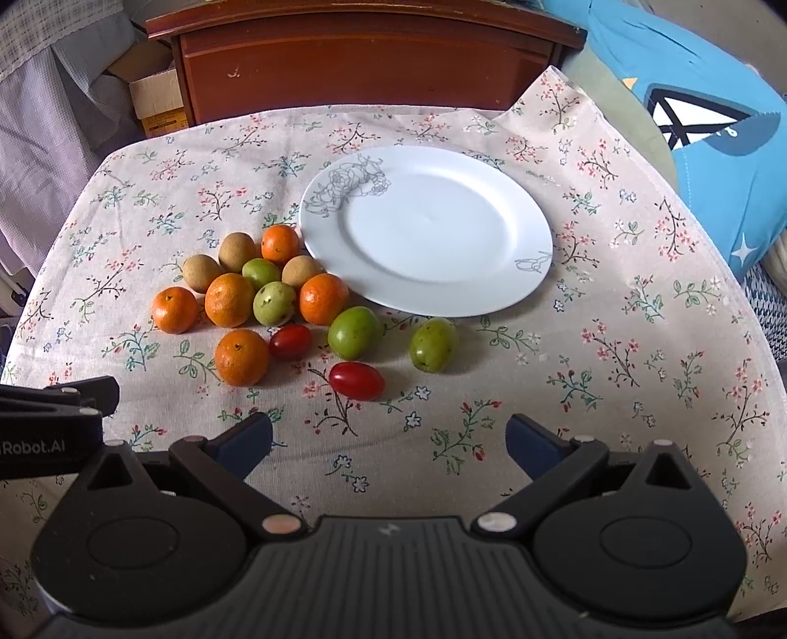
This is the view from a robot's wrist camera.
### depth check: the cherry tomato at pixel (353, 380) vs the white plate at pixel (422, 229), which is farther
The white plate

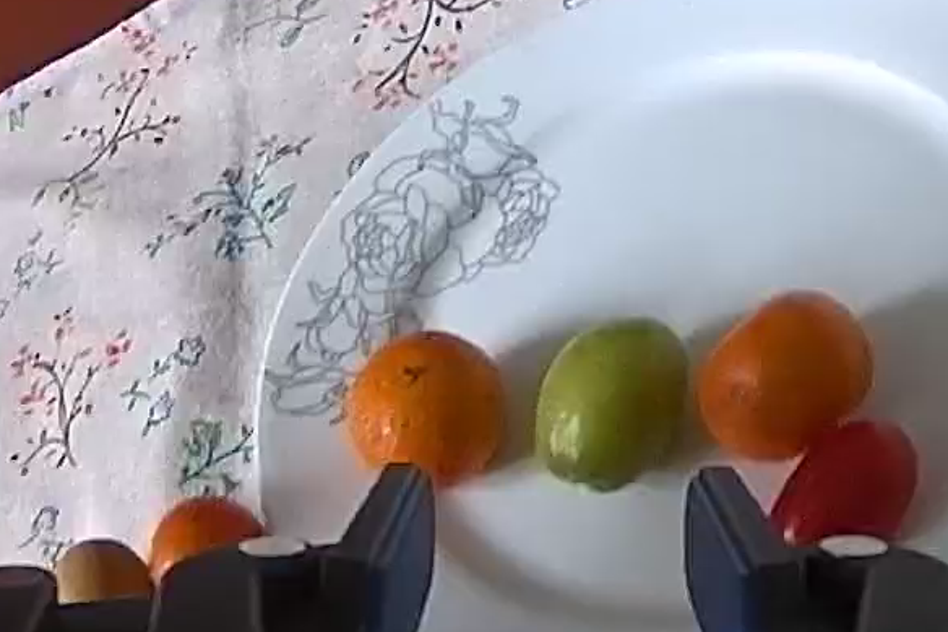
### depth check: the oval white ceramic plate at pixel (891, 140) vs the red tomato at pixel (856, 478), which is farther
The oval white ceramic plate

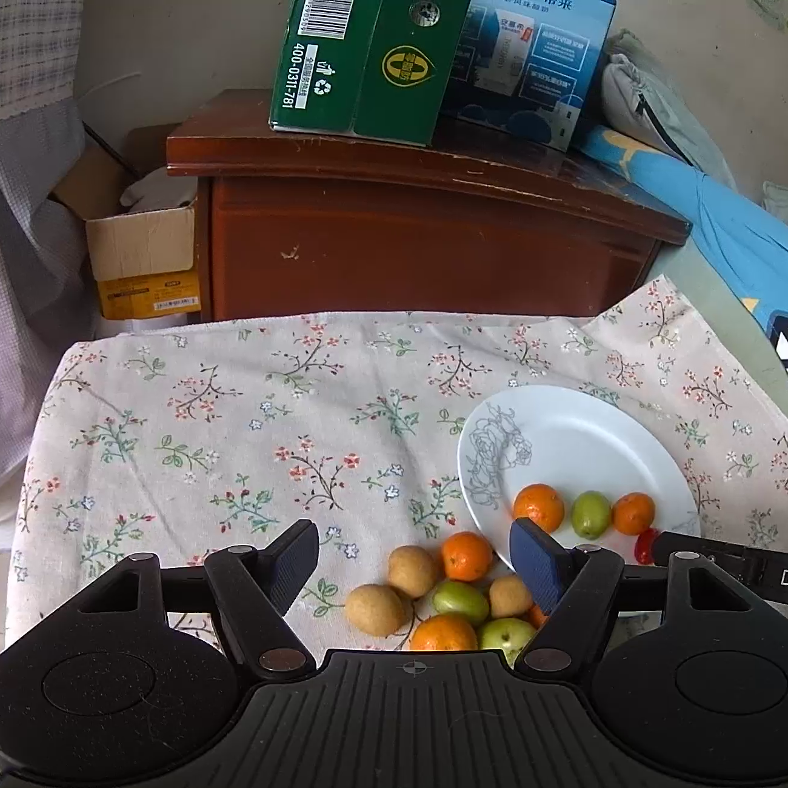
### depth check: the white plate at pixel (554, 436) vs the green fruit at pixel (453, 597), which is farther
The white plate

